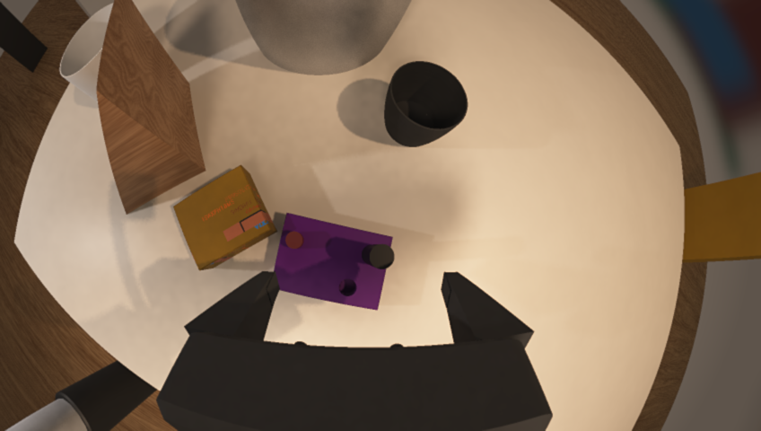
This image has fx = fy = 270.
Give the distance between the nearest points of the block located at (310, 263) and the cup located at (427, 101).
roughly 9 cm
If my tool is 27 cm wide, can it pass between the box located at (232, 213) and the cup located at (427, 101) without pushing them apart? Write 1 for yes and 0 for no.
0
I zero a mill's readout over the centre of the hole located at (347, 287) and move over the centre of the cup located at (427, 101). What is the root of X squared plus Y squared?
roughly 17 cm
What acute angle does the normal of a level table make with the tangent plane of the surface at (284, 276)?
roughly 90 deg
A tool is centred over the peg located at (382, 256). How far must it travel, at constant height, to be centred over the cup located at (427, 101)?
roughly 14 cm
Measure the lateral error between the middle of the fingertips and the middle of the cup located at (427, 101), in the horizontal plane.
roughly 15 cm
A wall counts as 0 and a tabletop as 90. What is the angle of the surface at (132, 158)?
roughly 0 deg
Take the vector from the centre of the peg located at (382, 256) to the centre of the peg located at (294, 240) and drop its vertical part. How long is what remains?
roughly 6 cm
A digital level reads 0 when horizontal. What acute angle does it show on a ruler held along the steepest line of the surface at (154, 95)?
roughly 90 deg
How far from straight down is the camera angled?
roughly 13 deg
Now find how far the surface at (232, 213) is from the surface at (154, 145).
roughly 8 cm
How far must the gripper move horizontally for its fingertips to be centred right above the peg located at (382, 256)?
roughly 2 cm
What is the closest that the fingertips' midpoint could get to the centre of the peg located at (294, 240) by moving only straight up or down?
roughly 5 cm
